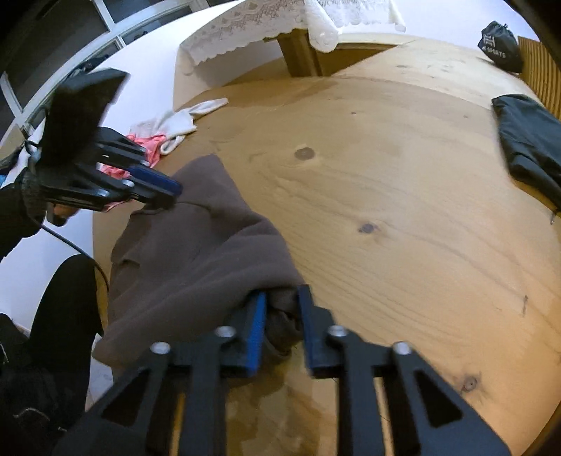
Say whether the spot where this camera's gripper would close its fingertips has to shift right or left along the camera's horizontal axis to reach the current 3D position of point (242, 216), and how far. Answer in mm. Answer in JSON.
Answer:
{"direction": "left", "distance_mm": 35}

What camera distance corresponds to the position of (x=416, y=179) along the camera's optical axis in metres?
0.207

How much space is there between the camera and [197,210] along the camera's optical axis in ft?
0.651

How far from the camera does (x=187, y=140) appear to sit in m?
0.471

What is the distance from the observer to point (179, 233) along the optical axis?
187 millimetres

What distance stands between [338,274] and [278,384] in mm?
106

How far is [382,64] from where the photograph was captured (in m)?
0.469

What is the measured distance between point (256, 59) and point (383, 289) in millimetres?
1234

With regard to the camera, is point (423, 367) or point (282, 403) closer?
point (423, 367)

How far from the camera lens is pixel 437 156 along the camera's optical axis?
215 millimetres

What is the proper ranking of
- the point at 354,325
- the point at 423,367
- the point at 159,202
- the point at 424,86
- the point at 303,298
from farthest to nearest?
the point at 424,86, the point at 159,202, the point at 354,325, the point at 303,298, the point at 423,367

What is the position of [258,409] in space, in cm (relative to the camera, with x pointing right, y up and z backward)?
(-2.0, -14.2, -13.3)

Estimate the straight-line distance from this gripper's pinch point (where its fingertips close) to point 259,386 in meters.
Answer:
0.090

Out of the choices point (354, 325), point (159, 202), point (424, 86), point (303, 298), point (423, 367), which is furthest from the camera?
point (424, 86)

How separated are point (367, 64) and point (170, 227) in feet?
2.364

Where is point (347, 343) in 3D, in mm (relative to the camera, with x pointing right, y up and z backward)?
(25, -42, -74)

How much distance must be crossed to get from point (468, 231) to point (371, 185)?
0.392 ft

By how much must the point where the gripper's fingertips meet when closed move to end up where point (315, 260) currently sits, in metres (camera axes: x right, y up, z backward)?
(0.028, 0.013, -0.066)

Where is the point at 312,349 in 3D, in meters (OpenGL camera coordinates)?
(0.012, -0.045, -0.076)

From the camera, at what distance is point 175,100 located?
2.518 ft

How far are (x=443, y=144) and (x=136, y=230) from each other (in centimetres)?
40.9

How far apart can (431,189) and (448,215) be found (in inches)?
1.47

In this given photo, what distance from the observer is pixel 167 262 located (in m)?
0.173

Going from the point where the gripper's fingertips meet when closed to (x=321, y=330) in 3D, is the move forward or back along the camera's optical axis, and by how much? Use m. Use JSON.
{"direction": "back", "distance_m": 0.044}

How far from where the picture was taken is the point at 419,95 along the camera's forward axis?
12.32 inches

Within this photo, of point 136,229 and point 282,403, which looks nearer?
point 282,403
